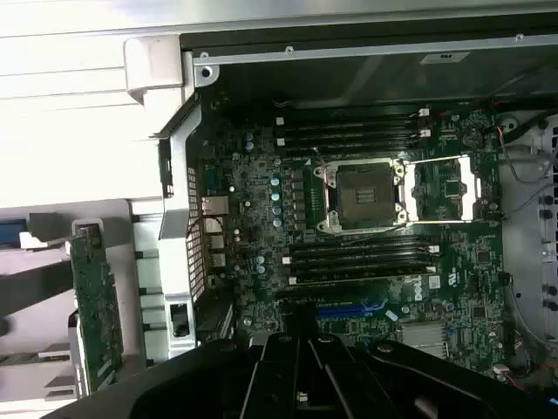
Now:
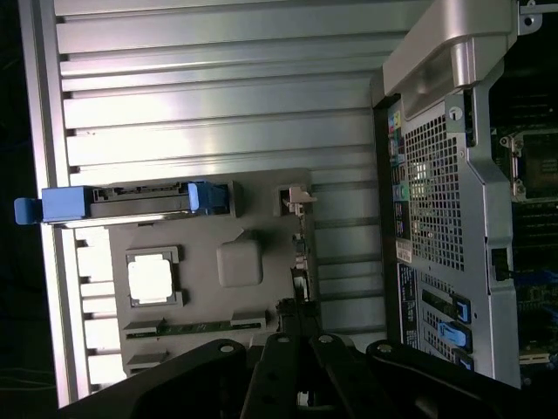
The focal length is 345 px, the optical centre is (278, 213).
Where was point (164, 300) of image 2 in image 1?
out of view
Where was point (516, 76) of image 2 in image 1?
[329, 105]
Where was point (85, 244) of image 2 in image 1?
out of view
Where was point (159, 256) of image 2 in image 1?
out of view
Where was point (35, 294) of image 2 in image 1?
out of view
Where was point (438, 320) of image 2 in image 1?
hidden
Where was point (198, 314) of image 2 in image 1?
[19, 344]
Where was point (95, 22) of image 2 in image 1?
out of view
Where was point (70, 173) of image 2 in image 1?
out of view
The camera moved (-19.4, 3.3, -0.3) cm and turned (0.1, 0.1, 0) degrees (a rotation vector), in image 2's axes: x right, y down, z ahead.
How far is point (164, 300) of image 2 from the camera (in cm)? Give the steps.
In image 1: out of view, so can't triangulate
Depth by eye: about 35.4 cm
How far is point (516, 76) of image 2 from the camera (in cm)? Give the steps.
In image 1: (329, 105)
Lens distortion: small
Without the rotation = (329, 105) rotated by (-0.1, -0.1, 0) degrees = (328, 106)
Shift in x = 328 - 516 = -188 px
Pixels from centre = 328 - 278 = 50 px
Depth = (focal length * move right - pixels from centre * move ahead) / shift = (345 * (-19.4) - 50 * (-0.3)) / (-188) = (-6693 - (-15)) / (-188) = -6678 / (-188) = 35.5 cm
